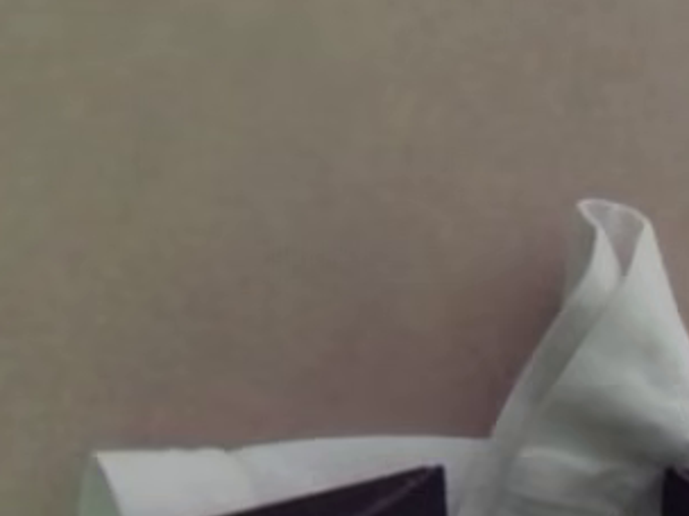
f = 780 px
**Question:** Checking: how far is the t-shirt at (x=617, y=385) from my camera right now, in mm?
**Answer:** 114 mm.

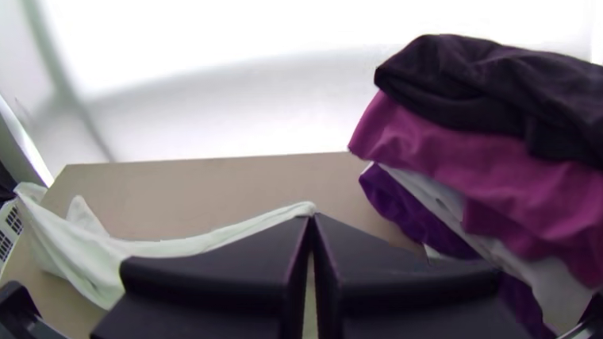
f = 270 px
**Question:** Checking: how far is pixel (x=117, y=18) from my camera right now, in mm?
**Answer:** 382 mm.

